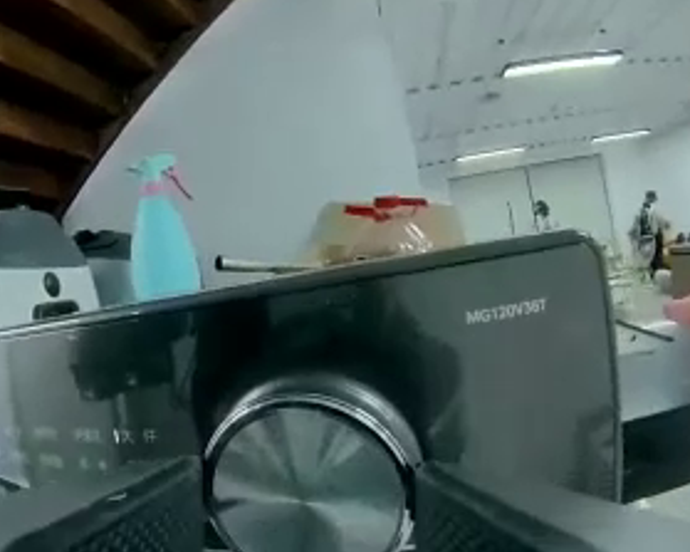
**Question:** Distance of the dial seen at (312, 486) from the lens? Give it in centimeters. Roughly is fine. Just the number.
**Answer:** 9

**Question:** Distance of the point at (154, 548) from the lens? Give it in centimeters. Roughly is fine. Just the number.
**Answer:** 7

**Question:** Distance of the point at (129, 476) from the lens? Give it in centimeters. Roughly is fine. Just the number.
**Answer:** 7

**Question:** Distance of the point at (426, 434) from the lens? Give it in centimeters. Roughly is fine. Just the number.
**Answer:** 11

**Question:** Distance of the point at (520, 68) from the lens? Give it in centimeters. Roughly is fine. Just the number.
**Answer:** 310

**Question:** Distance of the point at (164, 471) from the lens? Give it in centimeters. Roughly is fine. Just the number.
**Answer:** 8

